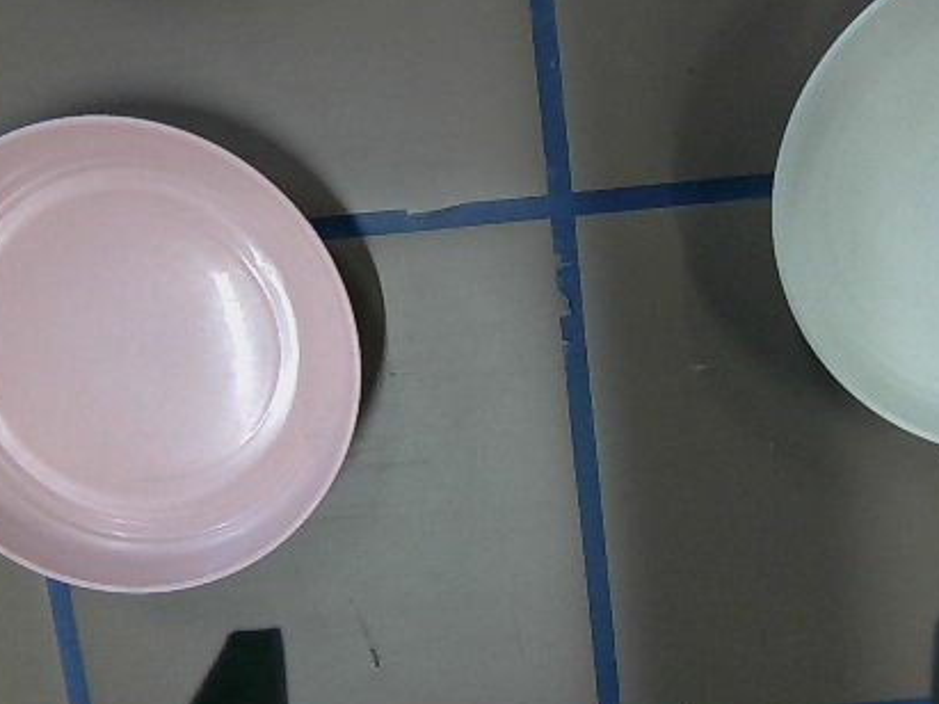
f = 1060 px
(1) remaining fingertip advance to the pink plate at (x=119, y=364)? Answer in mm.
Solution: Around 299 millimetres
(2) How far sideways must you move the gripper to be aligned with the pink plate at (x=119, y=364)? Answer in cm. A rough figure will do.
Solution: Left: 19 centimetres
